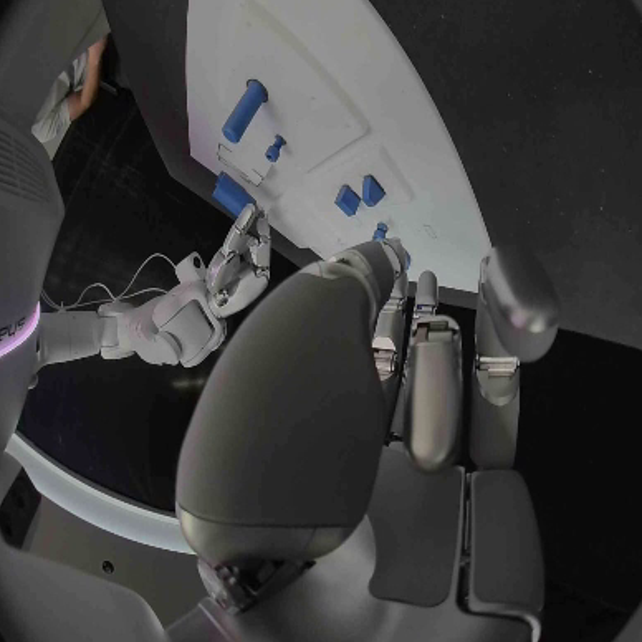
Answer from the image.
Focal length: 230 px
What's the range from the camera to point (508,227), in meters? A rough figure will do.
Roughly 0.14 m from the viewpoint.
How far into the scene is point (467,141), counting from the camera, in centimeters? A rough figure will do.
I'd estimate 10 cm.
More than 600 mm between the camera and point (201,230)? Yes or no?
yes
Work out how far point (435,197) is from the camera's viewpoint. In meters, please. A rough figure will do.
The camera is 0.15 m from point (435,197).
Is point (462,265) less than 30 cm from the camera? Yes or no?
yes
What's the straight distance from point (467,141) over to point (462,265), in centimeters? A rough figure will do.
~13 cm
